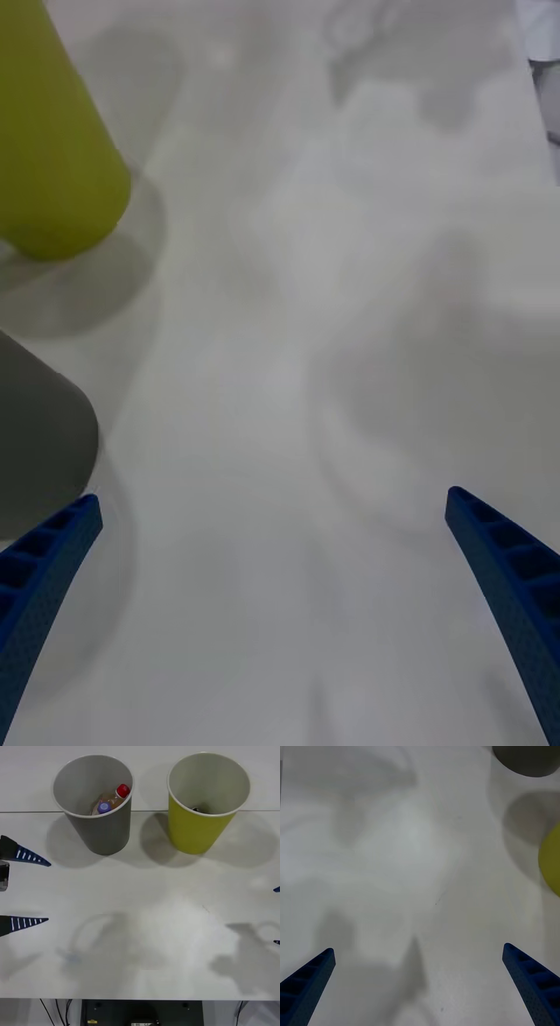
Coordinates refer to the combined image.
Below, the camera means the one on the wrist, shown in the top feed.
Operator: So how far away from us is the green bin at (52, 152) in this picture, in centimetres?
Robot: 39.2
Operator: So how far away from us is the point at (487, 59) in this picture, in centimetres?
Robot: 48.1
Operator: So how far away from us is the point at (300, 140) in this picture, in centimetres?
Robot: 49.2
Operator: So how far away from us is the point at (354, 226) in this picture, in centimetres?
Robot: 44.3
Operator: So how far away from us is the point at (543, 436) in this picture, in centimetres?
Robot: 34.9
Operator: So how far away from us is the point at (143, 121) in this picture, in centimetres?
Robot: 54.5
